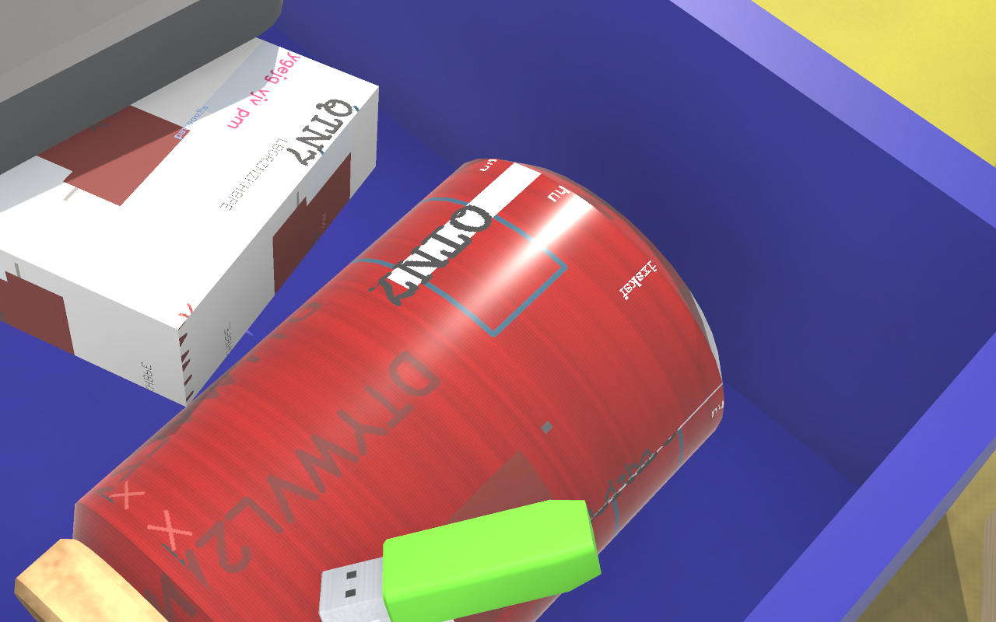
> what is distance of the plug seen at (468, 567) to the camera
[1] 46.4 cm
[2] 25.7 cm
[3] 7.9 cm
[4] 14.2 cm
[2]
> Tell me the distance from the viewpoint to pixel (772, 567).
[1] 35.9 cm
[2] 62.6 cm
[1]
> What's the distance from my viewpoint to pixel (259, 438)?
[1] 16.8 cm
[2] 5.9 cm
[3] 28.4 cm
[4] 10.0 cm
[3]
